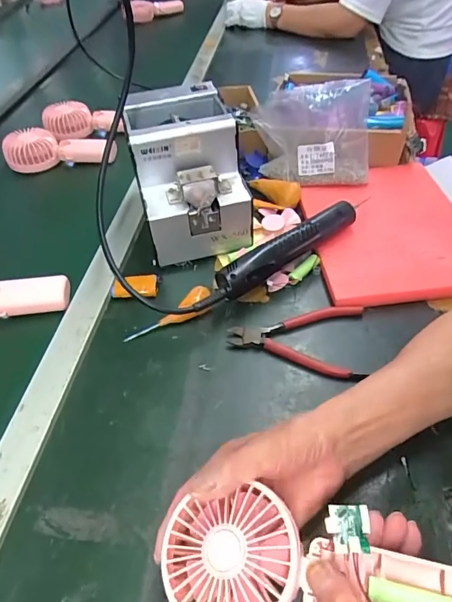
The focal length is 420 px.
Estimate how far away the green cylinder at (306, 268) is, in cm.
52.0
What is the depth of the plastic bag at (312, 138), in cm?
59.9
